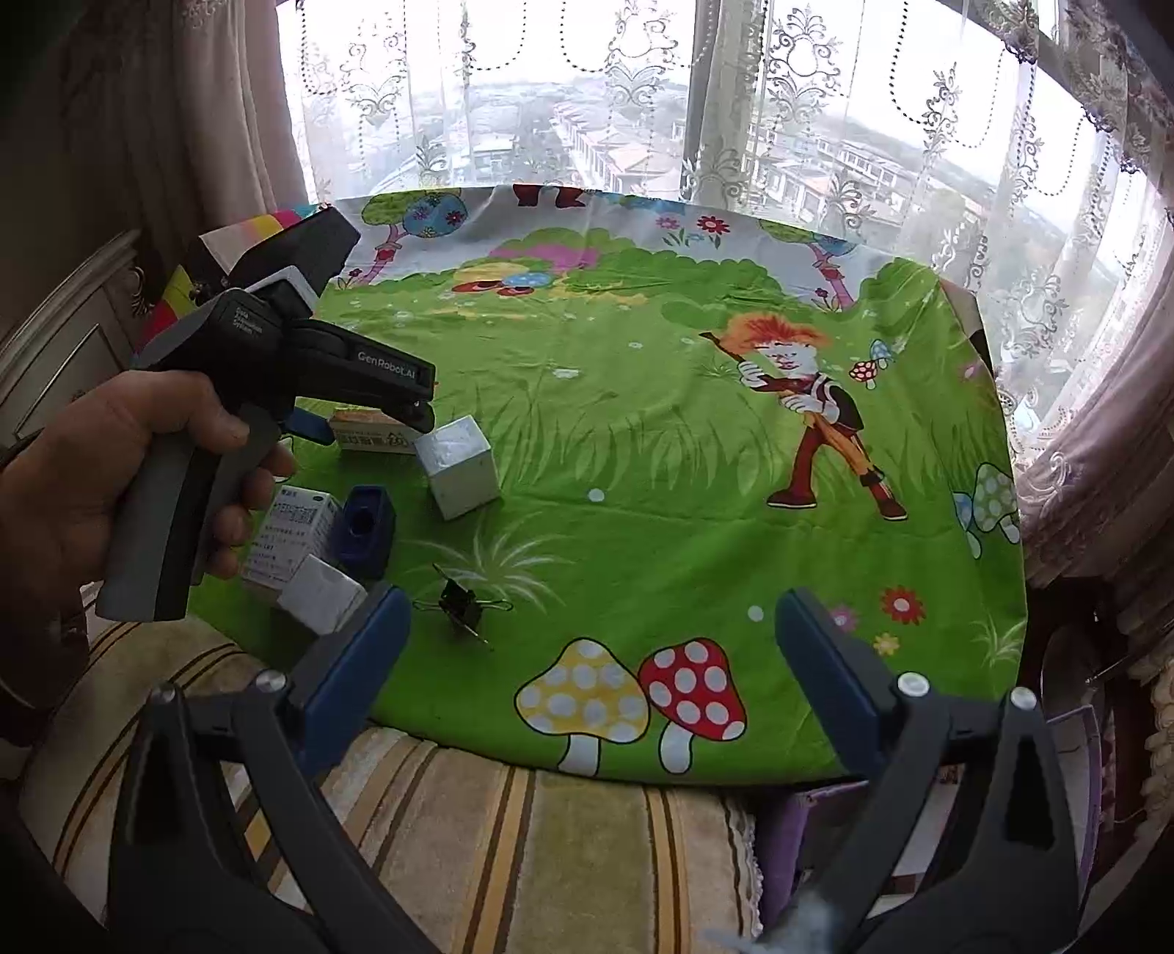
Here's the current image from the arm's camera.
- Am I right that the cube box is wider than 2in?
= no
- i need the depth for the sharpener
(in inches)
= 9.5
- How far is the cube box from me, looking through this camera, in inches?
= 9.7
